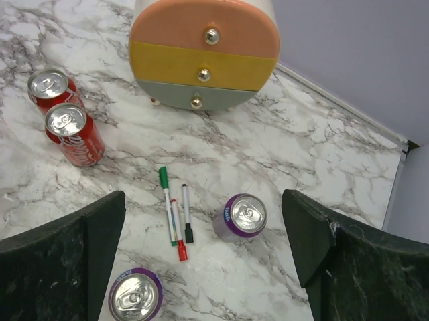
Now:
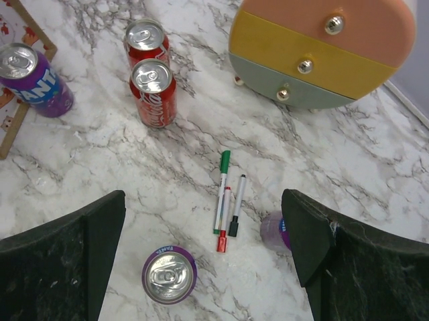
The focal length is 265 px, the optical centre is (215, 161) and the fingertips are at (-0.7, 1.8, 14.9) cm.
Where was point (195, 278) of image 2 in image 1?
[161, 291]
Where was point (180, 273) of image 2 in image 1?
[144, 291]
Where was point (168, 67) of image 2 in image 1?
[81, 107]
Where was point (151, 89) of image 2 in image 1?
[70, 132]
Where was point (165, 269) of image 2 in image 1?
[129, 292]
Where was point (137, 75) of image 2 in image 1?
[51, 122]
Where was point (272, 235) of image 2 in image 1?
[225, 229]
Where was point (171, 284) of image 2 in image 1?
[139, 304]
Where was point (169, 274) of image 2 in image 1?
[134, 295]
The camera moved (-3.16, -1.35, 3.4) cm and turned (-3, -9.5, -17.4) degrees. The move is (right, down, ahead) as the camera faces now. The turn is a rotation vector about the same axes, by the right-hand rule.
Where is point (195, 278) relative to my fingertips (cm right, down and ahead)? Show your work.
Same point in image 1: (161, 291)
Lens distortion: small
Corrected for the turn = (161, 291) rotated by (3, 9.5, 17.4) degrees = (173, 256)
Disparity in x = 173 − 195 = -22 px
Pixels from centre = 173 − 215 = -42 px
Depth = (focal length × move right − pixels from centre × move ahead) ÷ disparity = (265 × (-3.16) − (-42) × 3.4) ÷ (-22) = (-837.4 − (-142.8)) ÷ (-22) = -694.6 ÷ (-22) = 31.6 cm
Right of the camera = (x − centre x) × depth ÷ focal length = (195 − 215) × 31.6 ÷ 265 = -2.4 cm
Down from the camera = (y − centre y) × depth ÷ focal length = (278 − 161) × 31.6 ÷ 265 = 14.0 cm
From the fingertips = (right, down, depth) − fingertips = (-2.4, 14.0, 31.6) − (-0.7, 1.8, 14.9) = (-1.7, 12.2, 16.7) cm
Is that point where the fingertips would close? no
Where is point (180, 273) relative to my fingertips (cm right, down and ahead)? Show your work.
Same point in image 1: (144, 291)
Lens distortion: small
Corrected for the turn = (144, 291) rotated by (3, 9.5, 17.4) degrees = (159, 251)
Disparity in y = 251 − 273 = -22 px
Pixels from centre = 251 − 161 = 90 px
Depth = (focal length × move down − pixels from centre × move ahead) ÷ disparity = (265 × (-1.35) − 90 × 3.4) ÷ (-22) = (-357.75 − 306) ÷ (-22) = -663.75 ÷ (-22) = 30.2 cm
Right of the camera = (x − centre x) × depth ÷ focal length = (180 − 215) × 30.2 ÷ 265 = -4.0 cm
Down from the camera = (y − centre y) × depth ÷ focal length = (273 − 161) × 30.2 ÷ 265 = 12.8 cm
From the fingertips = (right, down, depth) − fingertips = (-4.0, 12.8, 30.2) − (-0.7, 1.8, 14.9) = (-3.3, 11.0, 15.3) cm
Is that point where the fingertips would close? no
